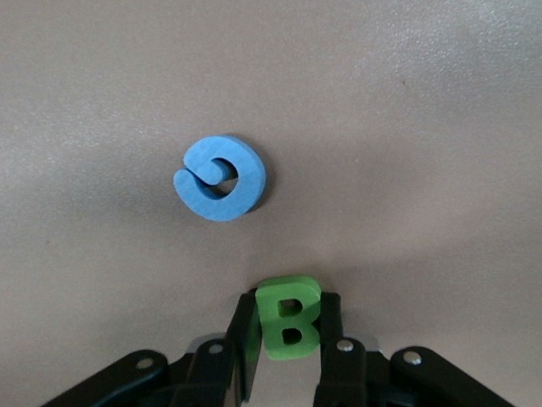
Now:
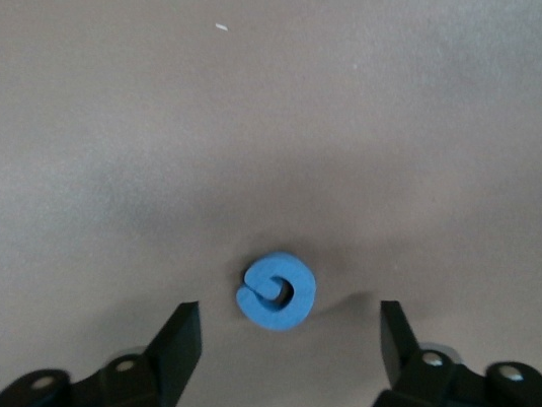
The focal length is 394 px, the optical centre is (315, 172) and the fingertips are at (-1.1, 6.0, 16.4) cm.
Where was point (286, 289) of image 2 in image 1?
[229, 176]
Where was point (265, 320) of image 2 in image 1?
[205, 208]
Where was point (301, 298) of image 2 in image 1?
[246, 186]
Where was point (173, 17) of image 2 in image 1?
out of view
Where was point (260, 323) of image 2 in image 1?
[200, 211]
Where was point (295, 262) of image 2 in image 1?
[243, 145]
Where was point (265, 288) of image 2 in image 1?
[206, 171]
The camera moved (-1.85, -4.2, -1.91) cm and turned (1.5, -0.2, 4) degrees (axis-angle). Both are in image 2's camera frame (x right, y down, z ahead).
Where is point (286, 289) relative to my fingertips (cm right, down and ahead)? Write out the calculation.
In image 1: (229, 176)
Lens distortion: small
With the camera's turn undone = (229, 176) rotated by (-1.5, 0.2, -4) degrees = (231, 192)
Disparity in y = 192 − 289 = -97 px
Pixels from centre = 192 − 172 = 20 px
Depth = (focal length × move down − pixels from centre × move ahead) / disparity = (394 × (-4.2) − 20 × (-1.91)) / (-97) = (-1654.8 − (-38.2)) / (-97) = -1616.6 / (-97) = 16.7 cm
Right of the camera = (x − centre x) × depth / focal length = (286 − 315) × 16.7 / 394 = -1.2 cm
Down from the camera = (y − centre y) × depth / focal length = (289 − 172) × 16.7 / 394 = 5.0 cm
From the fingertips = (right, down, depth) − fingertips = (-1.2, 5.0, 16.7) − (-1.1, 6.0, 16.4) = (-0.1, -1.0, 0.3) cm
Between the fingers? yes
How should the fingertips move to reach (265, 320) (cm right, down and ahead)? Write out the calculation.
In image 1: (205, 208)
Lens distortion: small
With the camera's turn undone = (205, 208) rotated by (-1.5, 0.2, -4) degrees = (209, 226)
Disparity in y = 226 − 320 = -94 px
Pixels from centre = 226 − 172 = 54 px
Depth = (focal length × move down − pixels from centre × move ahead) / disparity = (394 × (-4.2) − 54 × (-1.91)) / (-94) = (-1654.8 − (-103.14)) / (-94) = -1551.66 / (-94) = 16.5 cm
Right of the camera = (x − centre x) × depth / focal length = (265 − 315) × 16.5 / 394 = -2.1 cm
Down from the camera = (y − centre y) × depth / focal length = (320 − 172) × 16.5 / 394 = 6.2 cm
From the fingertips = (right, down, depth) − fingertips = (-2.1, 6.2, 16.5) − (-1.1, 6.0, 16.4) = (-1.0, 0.2, 0.1) cm
Between the fingers? yes
